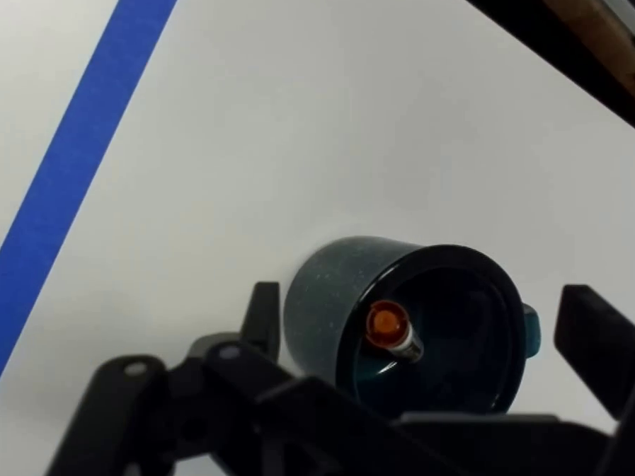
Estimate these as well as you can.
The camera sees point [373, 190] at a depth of 0.316 metres.
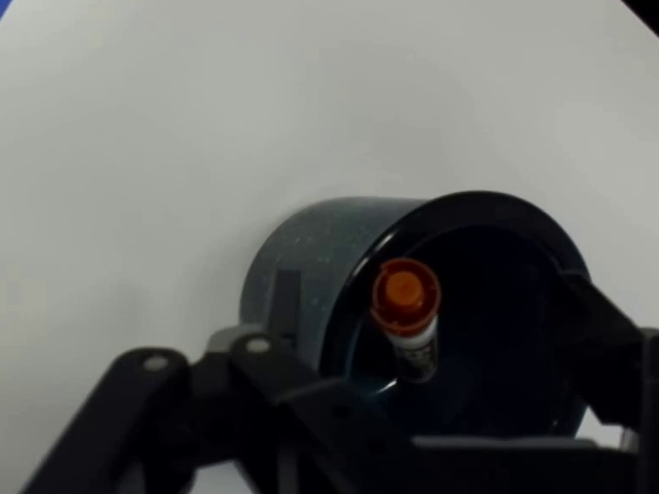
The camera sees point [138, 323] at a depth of 0.236 metres.
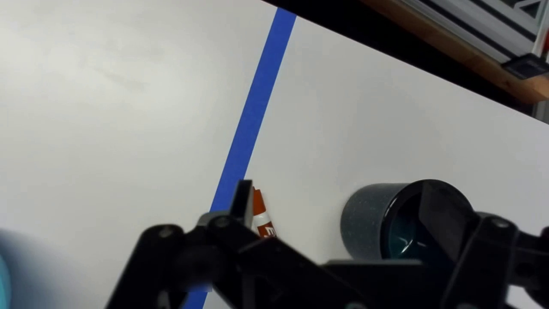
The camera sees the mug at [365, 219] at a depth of 0.303 metres.
